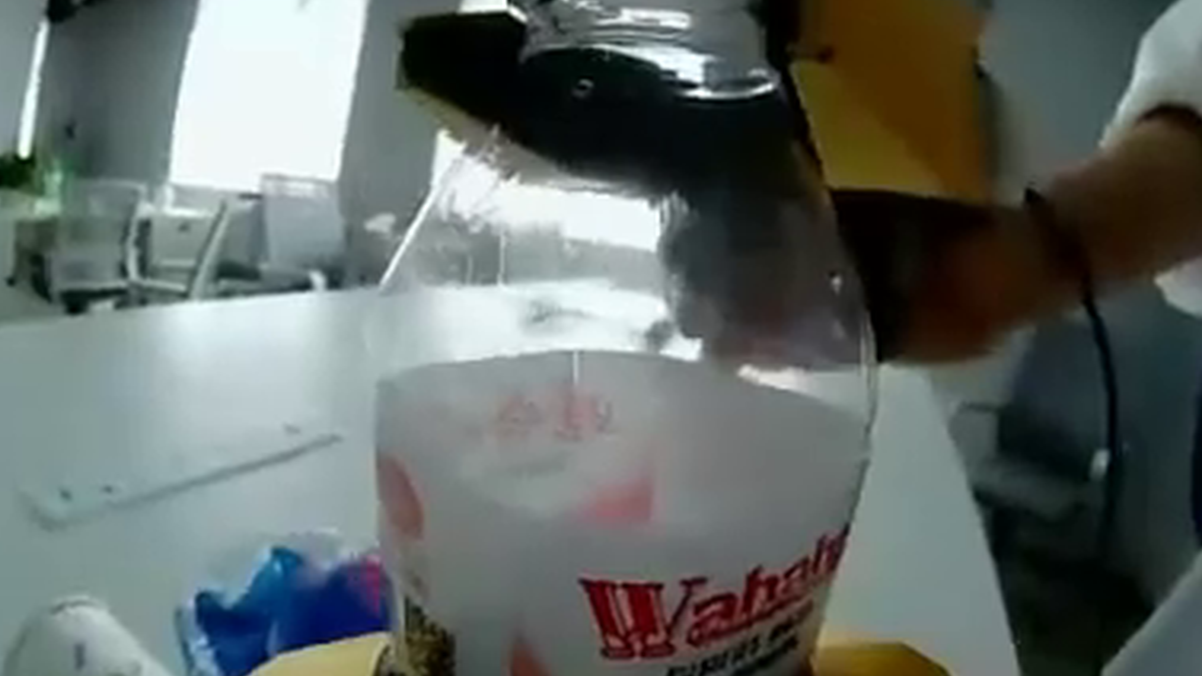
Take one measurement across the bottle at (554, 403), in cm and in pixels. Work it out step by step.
Real size ≈ 5.8 cm
Endpoints: (379, 408), (873, 396)
Size in the image = √((873 − 379)² + (408 − 396)²) = 494 px
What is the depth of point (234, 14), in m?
3.473
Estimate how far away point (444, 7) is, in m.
2.817
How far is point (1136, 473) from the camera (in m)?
1.582
